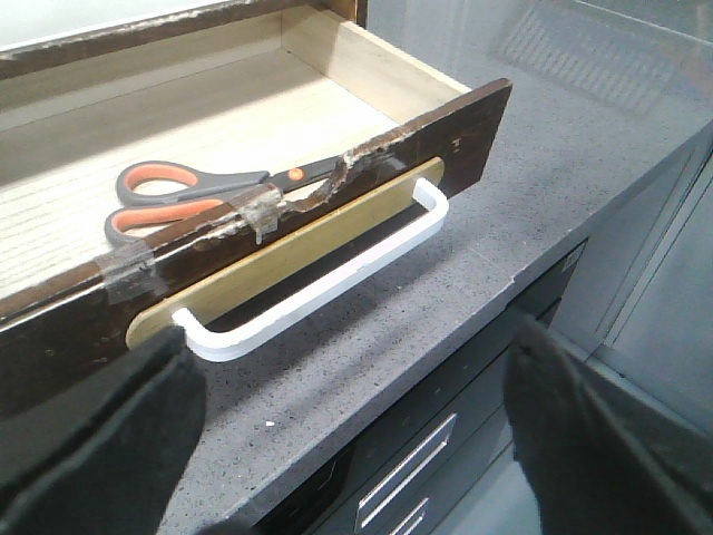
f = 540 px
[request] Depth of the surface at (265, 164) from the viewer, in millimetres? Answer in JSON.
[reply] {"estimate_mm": 366}
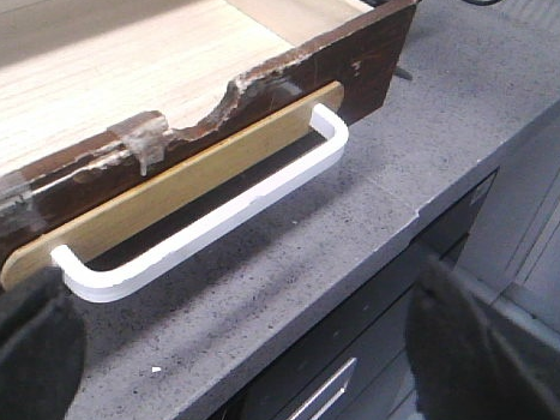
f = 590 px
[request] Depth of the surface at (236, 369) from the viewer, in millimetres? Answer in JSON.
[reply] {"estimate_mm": 377}
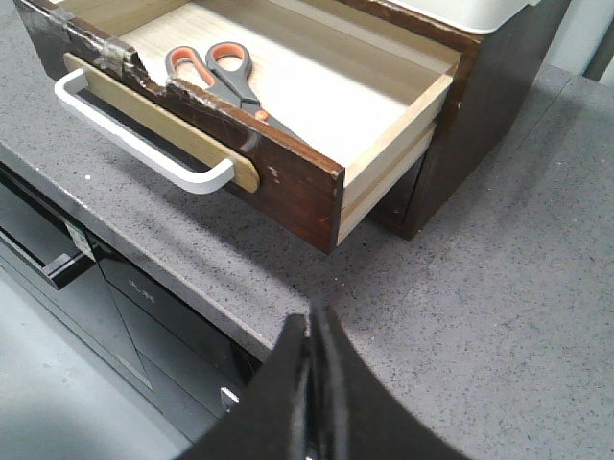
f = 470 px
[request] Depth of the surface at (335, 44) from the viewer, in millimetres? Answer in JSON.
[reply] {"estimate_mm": 471}
